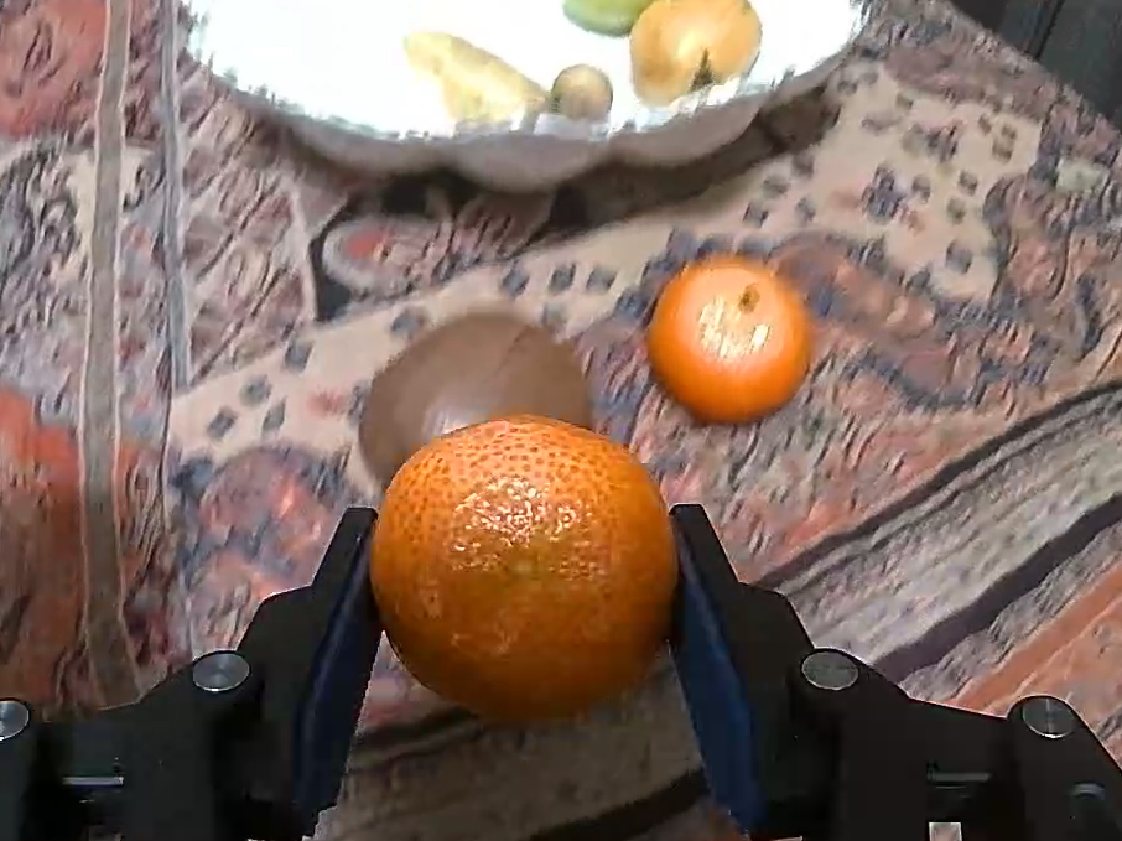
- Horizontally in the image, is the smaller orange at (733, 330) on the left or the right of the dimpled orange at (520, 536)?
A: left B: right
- B
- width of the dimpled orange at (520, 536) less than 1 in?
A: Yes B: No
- B
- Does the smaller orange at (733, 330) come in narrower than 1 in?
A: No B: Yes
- A
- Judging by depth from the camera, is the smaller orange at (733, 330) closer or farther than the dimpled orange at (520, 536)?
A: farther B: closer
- A
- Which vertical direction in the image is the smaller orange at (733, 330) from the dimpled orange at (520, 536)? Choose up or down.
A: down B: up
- B
